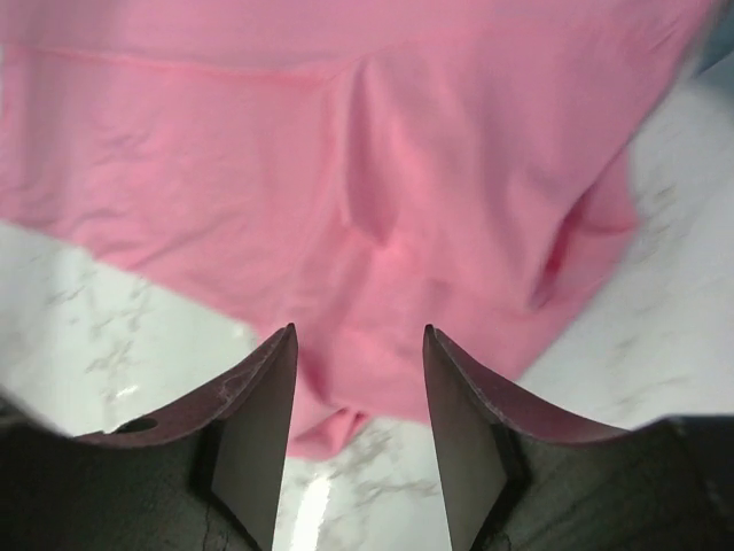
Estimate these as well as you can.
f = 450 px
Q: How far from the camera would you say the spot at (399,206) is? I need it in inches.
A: ~12.0 in.
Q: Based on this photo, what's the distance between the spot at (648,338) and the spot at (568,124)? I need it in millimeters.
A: ~131 mm.
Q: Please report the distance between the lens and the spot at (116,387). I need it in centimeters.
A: ~45.3 cm.
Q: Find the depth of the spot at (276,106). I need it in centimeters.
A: ~34.0 cm.
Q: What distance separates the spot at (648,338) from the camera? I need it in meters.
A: ~0.252 m.
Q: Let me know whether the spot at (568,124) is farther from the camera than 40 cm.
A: No.
